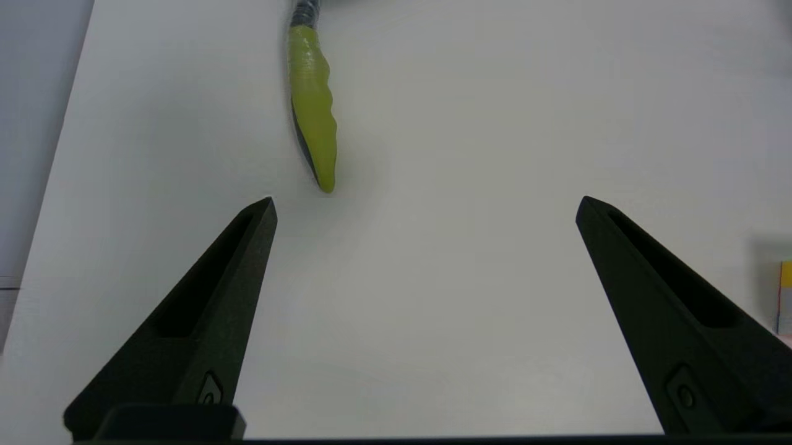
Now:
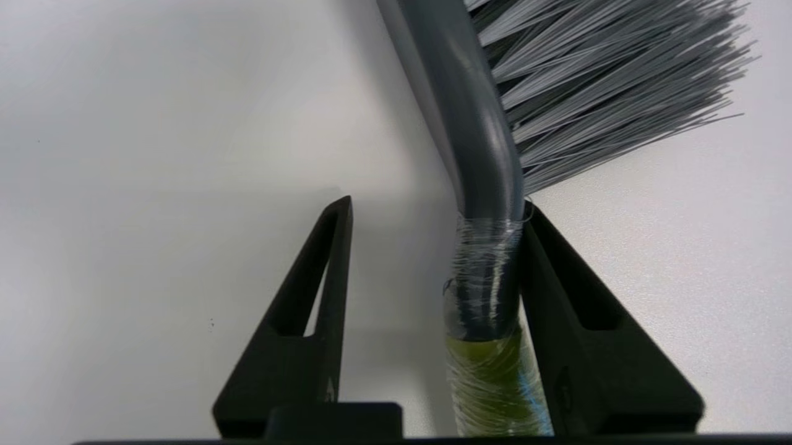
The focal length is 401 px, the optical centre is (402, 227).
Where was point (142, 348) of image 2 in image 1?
[155, 62]
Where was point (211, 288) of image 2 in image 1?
[192, 40]
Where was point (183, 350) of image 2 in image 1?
[175, 64]
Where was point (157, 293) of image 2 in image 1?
[167, 40]
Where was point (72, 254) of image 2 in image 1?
[129, 21]
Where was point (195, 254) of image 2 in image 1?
[187, 26]
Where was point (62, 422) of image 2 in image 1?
[112, 90]
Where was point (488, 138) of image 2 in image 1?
out of view
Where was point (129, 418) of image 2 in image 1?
[144, 91]
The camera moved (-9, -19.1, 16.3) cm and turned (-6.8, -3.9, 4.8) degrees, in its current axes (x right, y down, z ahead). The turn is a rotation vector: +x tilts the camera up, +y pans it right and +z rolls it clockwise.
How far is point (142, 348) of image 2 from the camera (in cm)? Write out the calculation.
Match in image 1: (155, 62)
Lens distortion: small
Without the rotation = (155, 62) rotated by (6.8, 3.9, -4.8) degrees = (164, 32)
Disparity in y = 32 - 348 = -316 px
Pixels from centre = 32 - 227 = -195 px
Depth = (focal length × move down - pixels from centre × move ahead) / disparity = (401 × (-19.1) - (-195) × 16.3) / (-316) = (-7659.1 - (-3178.5)) / (-316) = -4480.6 / (-316) = 14.2 cm
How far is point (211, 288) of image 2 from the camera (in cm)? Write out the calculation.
Match in image 1: (192, 40)
Lens distortion: small
Without the rotation = (192, 40) rotated by (6.8, 3.9, -4.8) degrees = (197, 5)
Disparity in y = 5 - 288 = -283 px
Pixels from centre = 5 - 227 = -222 px
Depth = (focal length × move down - pixels from centre × move ahead) / disparity = (401 × (-19.1) - (-222) × 16.3) / (-283) = (-7659.1 - (-3618.6)) / (-283) = -4040.5 / (-283) = 14.3 cm
